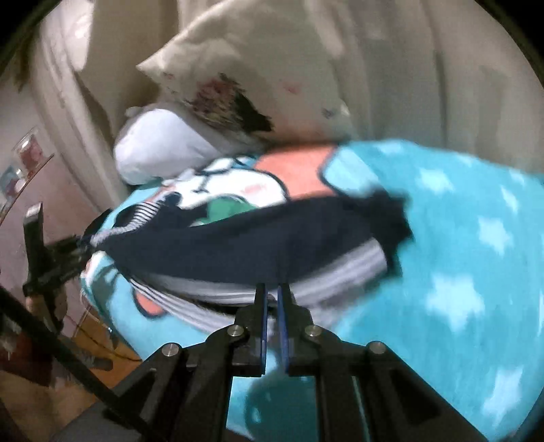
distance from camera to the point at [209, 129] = 386 mm
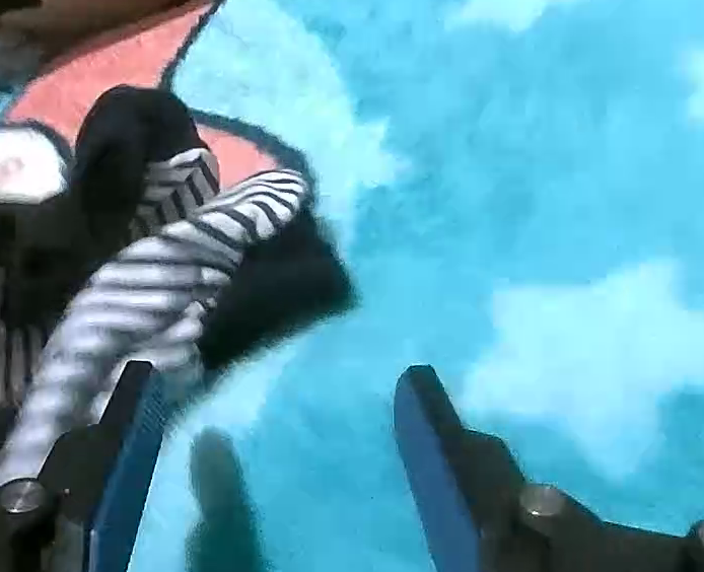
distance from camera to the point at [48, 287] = 158 mm
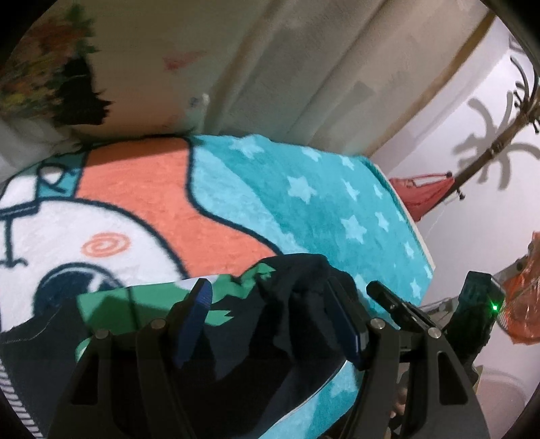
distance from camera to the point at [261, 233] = 229 mm
